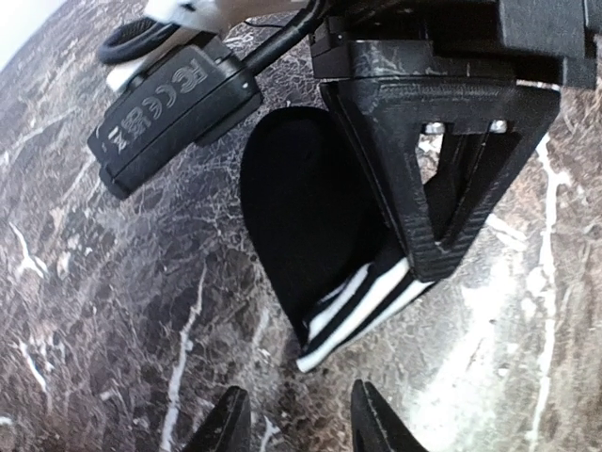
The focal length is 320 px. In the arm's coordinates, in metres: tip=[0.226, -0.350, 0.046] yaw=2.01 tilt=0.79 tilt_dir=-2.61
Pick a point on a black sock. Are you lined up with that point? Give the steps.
Black sock: pixel (301, 217)
Where the gripper would land if lowered vertically: (308, 385)
Gap right in the picture ≈ 0.000 m
Gap up in the picture ≈ 0.073 m
Picture right, in the arm's axes = (cos(yaw), sin(yaw)) = (cos(2.01), sin(2.01)) = (-0.425, 0.905)
Picture up, in the arm's axes = (-sin(yaw), cos(yaw)) = (-0.905, -0.425)
Move = gap right * picture right + gap up * picture up = 0.000 * (-0.425, 0.905) + 0.073 * (-0.905, -0.425) = (-0.066, -0.031) m
Goal = tip + move = (0.226, -0.350) + (-0.066, -0.031) = (0.160, -0.381) m
Distance to move = sqrt((-0.066)^2 + (-0.031)^2) = 0.073 m
Lined up (within 0.02 m)? 0.073 >= 0.02, so no
